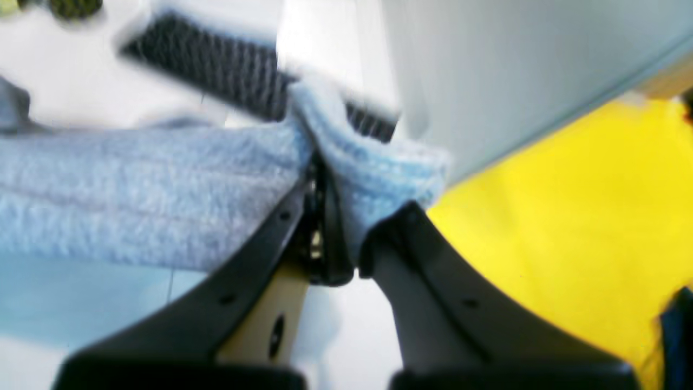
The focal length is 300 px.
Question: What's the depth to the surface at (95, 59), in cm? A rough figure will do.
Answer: Depth: 33 centimeters.

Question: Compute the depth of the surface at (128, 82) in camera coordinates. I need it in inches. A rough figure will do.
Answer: Its depth is about 13 inches.

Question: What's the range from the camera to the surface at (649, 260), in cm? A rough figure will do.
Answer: Its depth is about 41 centimeters.

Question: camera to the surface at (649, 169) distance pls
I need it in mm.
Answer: I'd estimate 483 millimeters.

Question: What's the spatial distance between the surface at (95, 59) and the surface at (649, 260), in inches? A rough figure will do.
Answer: They're about 29 inches apart.

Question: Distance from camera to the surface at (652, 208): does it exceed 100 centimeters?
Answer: No

